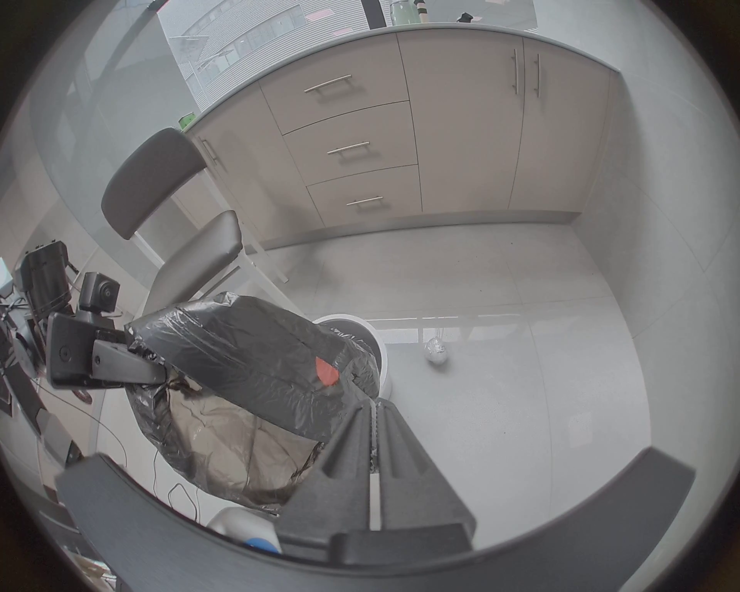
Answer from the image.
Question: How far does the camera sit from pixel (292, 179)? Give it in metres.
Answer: Pixel (292, 179) appears at a camera distance of 0.706 meters.

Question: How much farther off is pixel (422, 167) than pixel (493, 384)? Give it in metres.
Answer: The camera's distance to pixel (422, 167) is greater than its distance to pixel (493, 384) by 0.142 meters.

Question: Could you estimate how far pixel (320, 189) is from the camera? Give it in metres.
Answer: The distance from the camera to pixel (320, 189) comes out to 0.747 meters.

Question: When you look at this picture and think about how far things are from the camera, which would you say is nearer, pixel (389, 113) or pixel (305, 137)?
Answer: Of pixel (389, 113) and pixel (305, 137), the camera is closer to pixel (389, 113).

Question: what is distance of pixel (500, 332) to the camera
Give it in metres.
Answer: From the viewpoint of this photo, pixel (500, 332) is 0.566 meters away.

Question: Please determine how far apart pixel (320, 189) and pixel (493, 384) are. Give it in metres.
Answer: As the crow flies, pixel (320, 189) to pixel (493, 384) is 0.925 meters.

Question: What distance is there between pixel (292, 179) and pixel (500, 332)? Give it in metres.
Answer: Measured in 3D, the distance from pixel (292, 179) to pixel (500, 332) is 0.952 meters.

